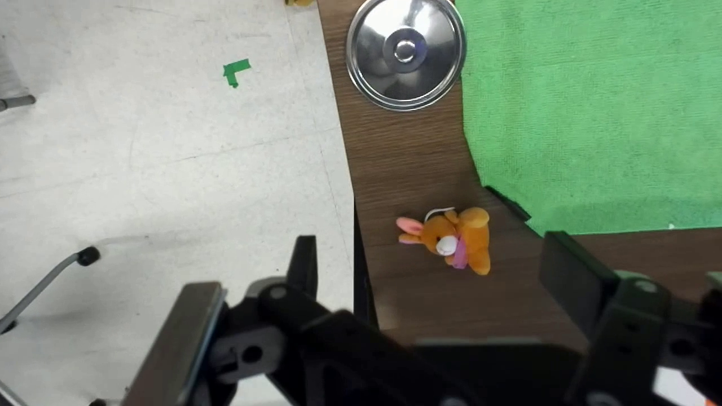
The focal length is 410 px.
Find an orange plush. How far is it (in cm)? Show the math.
Location: (452, 233)
Opposite edges: (399, 241), (488, 241)
Span in the image = 488 - 399 = 89 px
Physical span: about 8.5 cm
Depth = focal length * physical span / span in the image = 410 * 8.5 / 89 = 39.2 cm
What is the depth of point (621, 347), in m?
0.09
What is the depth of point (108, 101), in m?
1.17
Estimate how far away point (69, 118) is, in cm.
120.2
